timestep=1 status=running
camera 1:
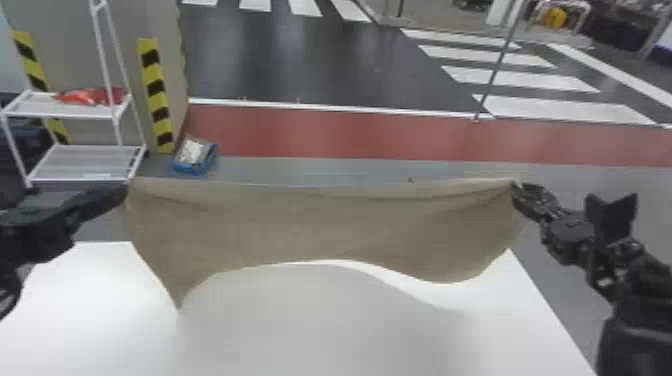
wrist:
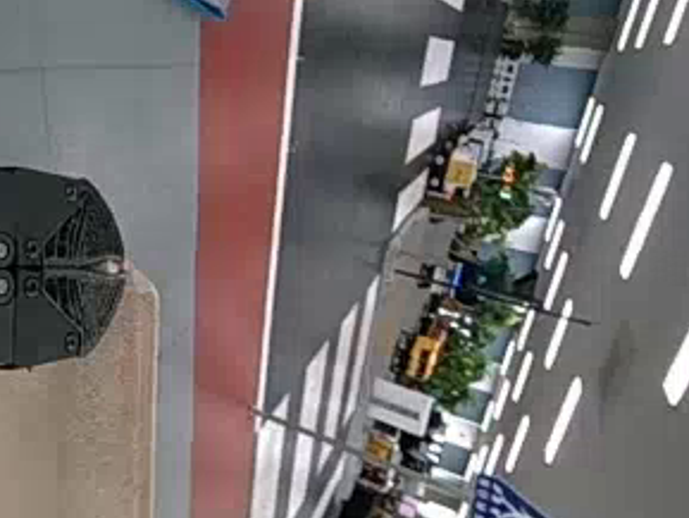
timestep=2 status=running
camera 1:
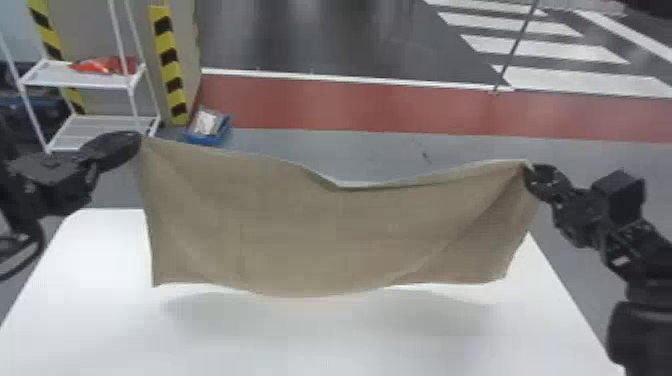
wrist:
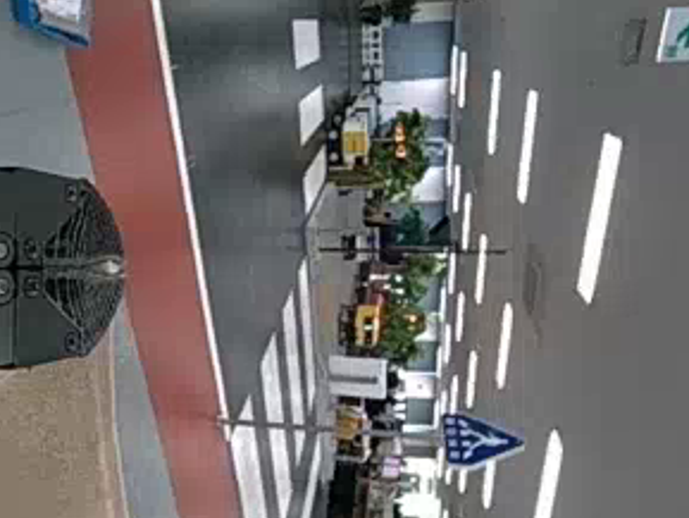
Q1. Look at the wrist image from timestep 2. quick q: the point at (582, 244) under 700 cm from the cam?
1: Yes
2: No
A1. 1

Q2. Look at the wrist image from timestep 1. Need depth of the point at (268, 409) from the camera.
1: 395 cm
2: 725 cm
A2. 1

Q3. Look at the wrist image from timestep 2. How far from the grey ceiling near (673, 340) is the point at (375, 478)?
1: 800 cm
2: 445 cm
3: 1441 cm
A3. 1

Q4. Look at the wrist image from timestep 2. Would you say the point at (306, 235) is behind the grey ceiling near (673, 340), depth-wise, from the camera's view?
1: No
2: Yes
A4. 2

